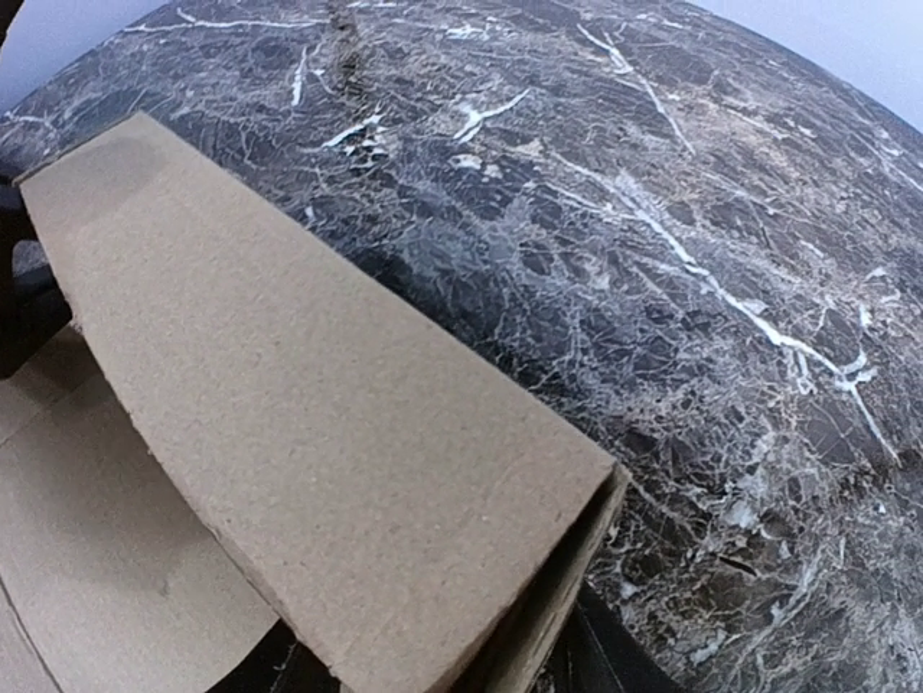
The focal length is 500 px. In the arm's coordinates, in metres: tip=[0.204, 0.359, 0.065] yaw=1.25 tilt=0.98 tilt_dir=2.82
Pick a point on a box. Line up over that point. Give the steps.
Box: pixel (385, 497)
Going straight down, the gripper lands at: (449, 599)
Offset right in the picture ≈ -0.009 m
Offset up in the picture ≈ 0.014 m
Picture right, in the arm's axes = (cos(yaw), sin(yaw)) = (cos(1.25), sin(1.25)) = (0.315, 0.949)
Picture up, in the arm's axes = (-sin(yaw), cos(yaw)) = (-0.949, 0.315)
Move = offset right × picture right + offset up × picture up = -0.009 × (0.315, 0.949) + 0.014 × (-0.949, 0.315) = (-0.016, -0.004) m
New position = tip + move = (0.204, 0.359) + (-0.016, -0.004) = (0.188, 0.355) m
Length of the move = √((-0.016)² + (-0.004)²) = 0.016 m
Lined up already (within 0.02 m)? 0.016 < 0.02, so yes
